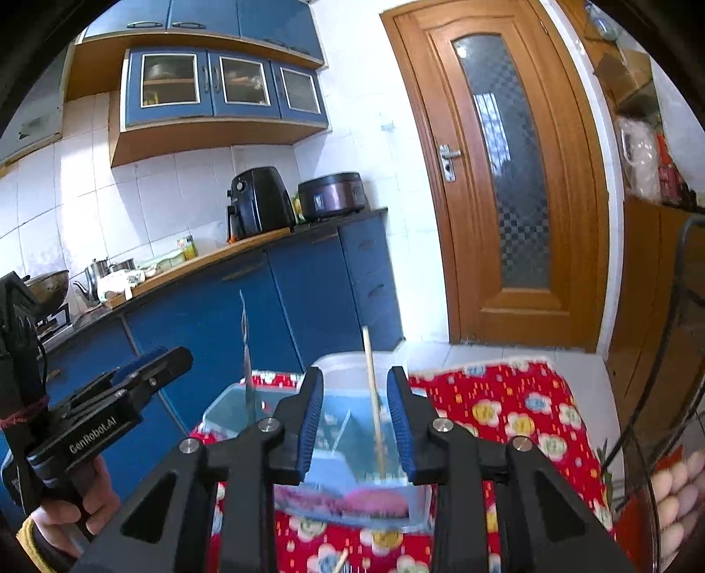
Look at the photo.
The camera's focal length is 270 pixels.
<question>Which one is closer to the lens, the white plastic container seen at <348, 366> or the spot at pixel <384, 179>, in this image? Answer in a sentence.</question>
<answer>The white plastic container seen at <348, 366> is closer to the camera.</answer>
<question>Taking depth into account, what's the distance between the red floral cloth seen at <506, 405> and the caddy seen at <343, 502>? Tell me briefly.</question>
<answer>Roughly 24.1 cm.</answer>
<question>Tell me how far into the scene the caddy seen at <343, 502> sits, measured from the camera. Tell me briefly.</question>
<answer>Roughly 17.8 cm.</answer>
<question>Which object has the greater depth, the red floral cloth seen at <506, 405> or the spot at pixel <405, 160>? Answer in a sentence.</question>
<answer>The spot at pixel <405, 160>, it's more distant.</answer>
<question>Work out how far the spot at pixel <564, 340> is from the camera's viewpoint. Tell me briefly.</question>
<answer>Approximately 105.9 cm.</answer>
